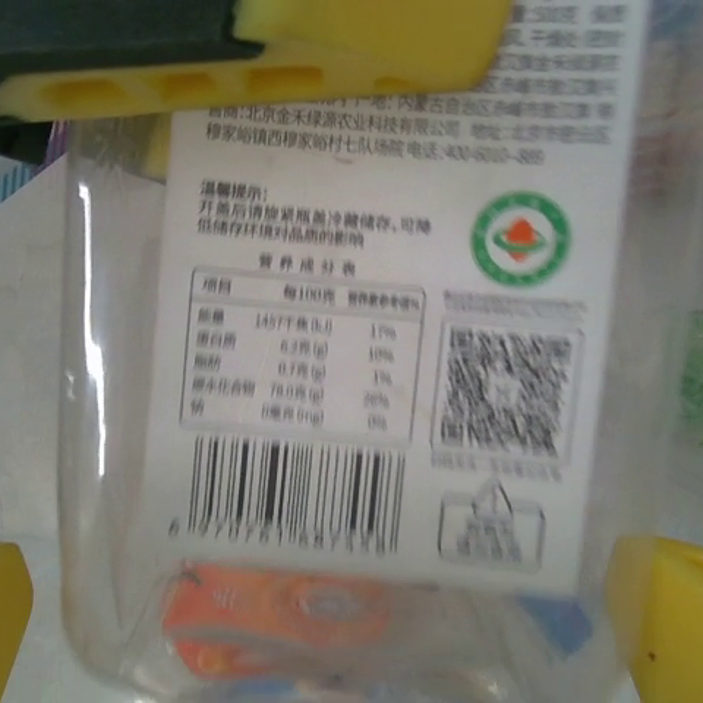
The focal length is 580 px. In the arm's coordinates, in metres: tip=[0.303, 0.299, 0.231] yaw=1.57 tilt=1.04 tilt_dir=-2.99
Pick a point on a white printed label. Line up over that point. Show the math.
White printed label: pixel (400, 322)
Going straight down, the gripper lands at: (314, 570)
Offset right in the image ~ 0.020 m
Offset up in the image ~ 0.023 m
Image right, in the arm's axes = (cos(yaw), sin(yaw)) = (cos(1.57), sin(1.57)) = (0.001, 1.000)
Image up, in the arm's axes = (-sin(yaw), cos(yaw)) = (-1.000, 0.001)
Move = offset right * image right + offset up * image up = 0.020 * (0.001, 1.000) + 0.023 * (-1.000, 0.001) = (-0.023, 0.020) m
Goal = tip + move = (0.303, 0.299) + (-0.023, 0.020) = (0.280, 0.319) m
Length of the move = sqrt((-0.023)**2 + 0.020**2) = 0.030 m
Already lined up (within 0.02 m)? 0.030 >= 0.02, so no
